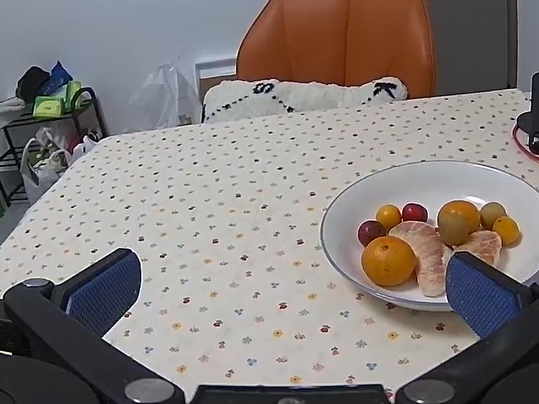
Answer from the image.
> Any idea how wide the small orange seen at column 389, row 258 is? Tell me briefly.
Somewhere near 4.1 centimeters.
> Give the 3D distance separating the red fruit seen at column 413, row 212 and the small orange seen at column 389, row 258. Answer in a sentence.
It comes to 8.1 centimeters.
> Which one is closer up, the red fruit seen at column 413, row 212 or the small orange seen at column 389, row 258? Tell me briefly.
The small orange, by the look of it.
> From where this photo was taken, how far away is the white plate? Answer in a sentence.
It's 47.4 centimeters away.
